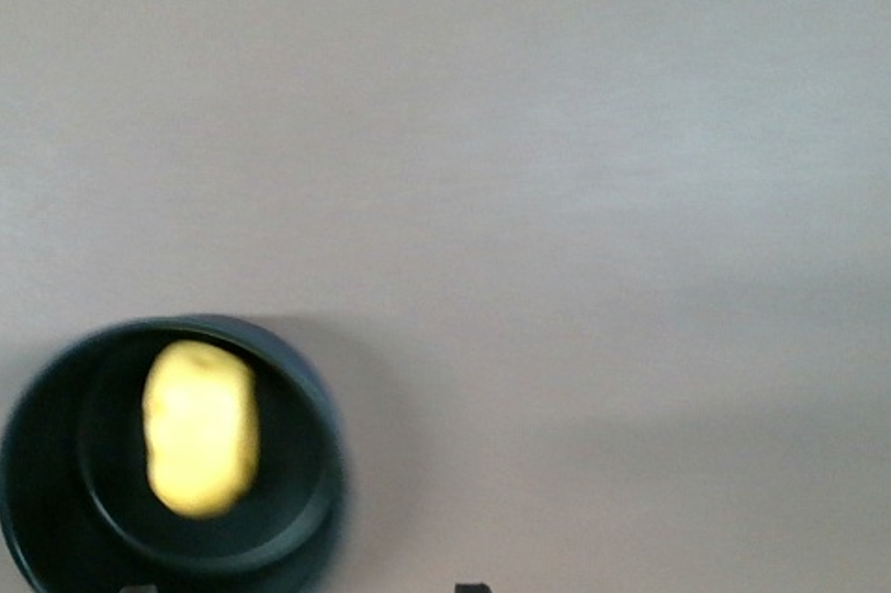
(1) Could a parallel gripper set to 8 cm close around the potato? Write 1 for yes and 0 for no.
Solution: 1
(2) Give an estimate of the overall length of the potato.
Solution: 9.6 cm.
